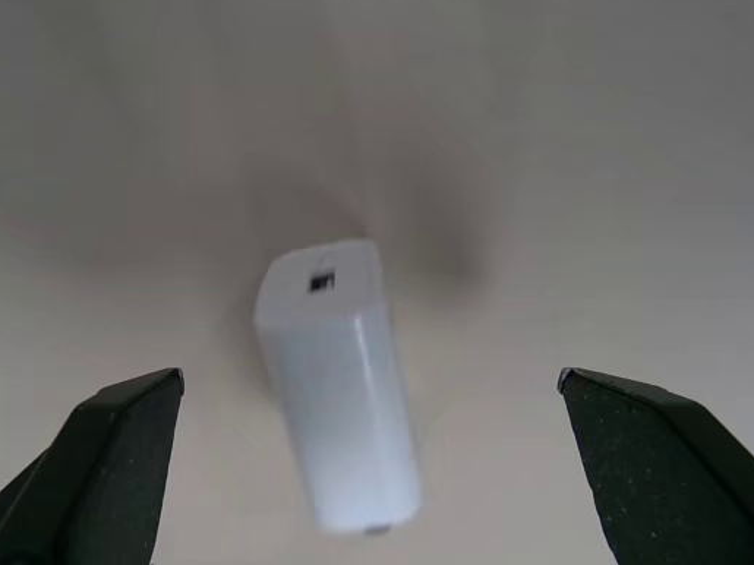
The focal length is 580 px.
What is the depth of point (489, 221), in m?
0.117
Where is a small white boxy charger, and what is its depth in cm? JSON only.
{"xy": [338, 384], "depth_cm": 10.2}
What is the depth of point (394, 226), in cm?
11.9
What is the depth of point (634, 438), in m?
0.081
